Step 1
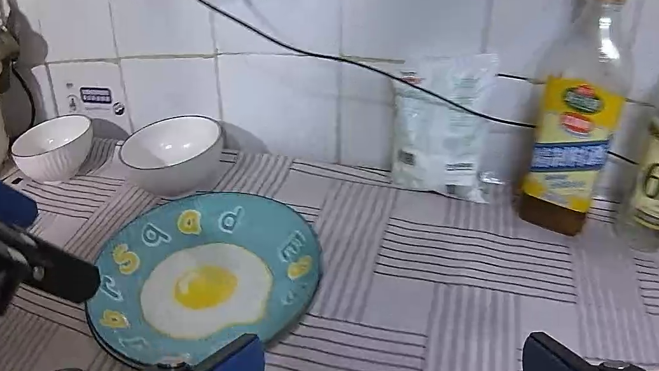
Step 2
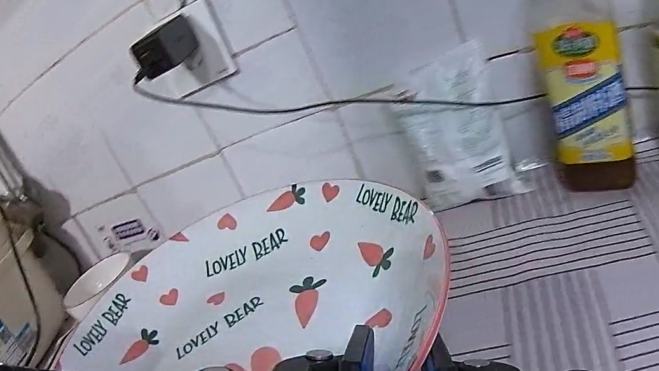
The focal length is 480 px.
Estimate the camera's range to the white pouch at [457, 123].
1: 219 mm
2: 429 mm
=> 2
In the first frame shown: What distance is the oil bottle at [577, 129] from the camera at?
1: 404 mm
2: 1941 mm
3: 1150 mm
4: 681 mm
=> 1
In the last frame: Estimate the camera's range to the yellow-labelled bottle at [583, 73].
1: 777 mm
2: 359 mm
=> 2
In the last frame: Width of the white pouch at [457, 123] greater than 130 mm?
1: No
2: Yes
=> 1
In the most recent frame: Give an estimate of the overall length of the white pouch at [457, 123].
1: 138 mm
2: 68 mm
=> 1
